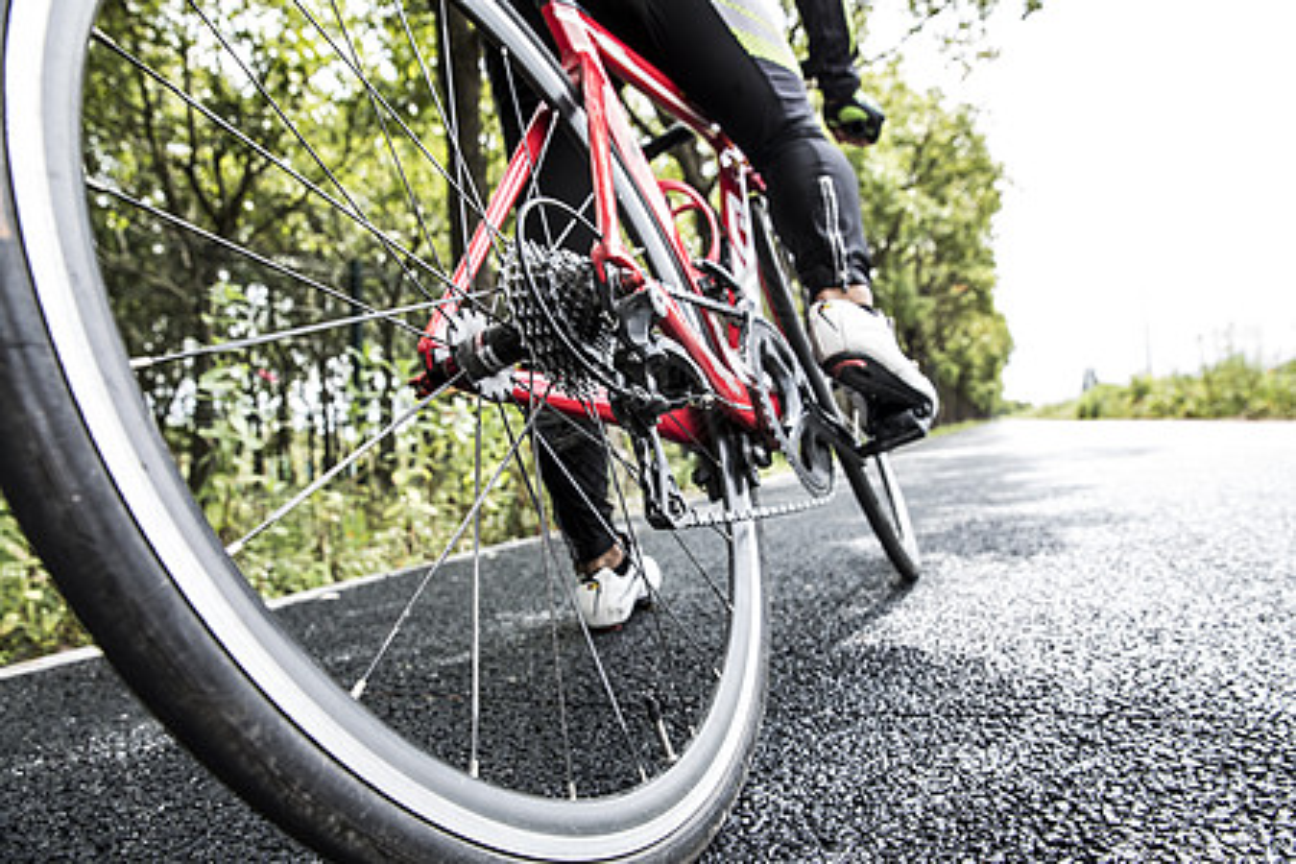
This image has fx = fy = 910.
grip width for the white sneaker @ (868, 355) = 9.4 cm
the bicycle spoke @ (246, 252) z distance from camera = 66.6 cm
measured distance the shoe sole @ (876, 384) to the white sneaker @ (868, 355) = 5.4 cm
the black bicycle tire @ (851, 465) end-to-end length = 65.2 cm
